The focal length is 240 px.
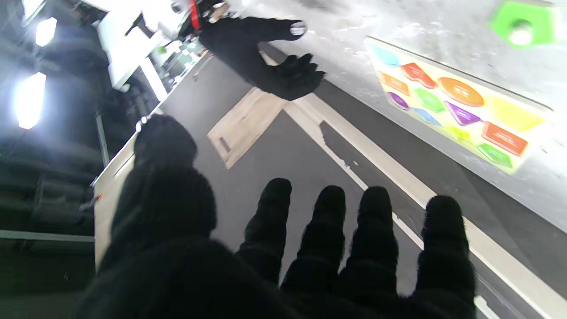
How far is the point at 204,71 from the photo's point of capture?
3.690 feet

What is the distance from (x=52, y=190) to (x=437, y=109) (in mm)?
3310

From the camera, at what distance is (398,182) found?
1.699 ft

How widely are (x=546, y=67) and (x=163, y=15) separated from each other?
363 mm

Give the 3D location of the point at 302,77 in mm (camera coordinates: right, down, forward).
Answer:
(22, -101, 310)

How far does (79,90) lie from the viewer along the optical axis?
2.956 meters

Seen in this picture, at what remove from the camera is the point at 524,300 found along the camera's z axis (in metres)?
0.361

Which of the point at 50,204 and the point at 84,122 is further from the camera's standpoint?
the point at 84,122

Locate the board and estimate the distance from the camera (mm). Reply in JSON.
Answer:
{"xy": [509, 110], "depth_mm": 240}

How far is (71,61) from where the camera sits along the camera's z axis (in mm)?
2993

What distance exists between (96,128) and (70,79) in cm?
66.1

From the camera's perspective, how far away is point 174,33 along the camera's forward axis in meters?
0.286

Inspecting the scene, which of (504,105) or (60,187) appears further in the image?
(60,187)

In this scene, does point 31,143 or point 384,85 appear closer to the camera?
point 384,85

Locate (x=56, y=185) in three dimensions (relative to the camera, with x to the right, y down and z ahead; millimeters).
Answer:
(-2337, 300, 2443)

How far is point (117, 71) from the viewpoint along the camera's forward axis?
10.868 feet

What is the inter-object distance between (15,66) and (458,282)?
3.910 m

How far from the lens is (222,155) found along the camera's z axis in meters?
0.851
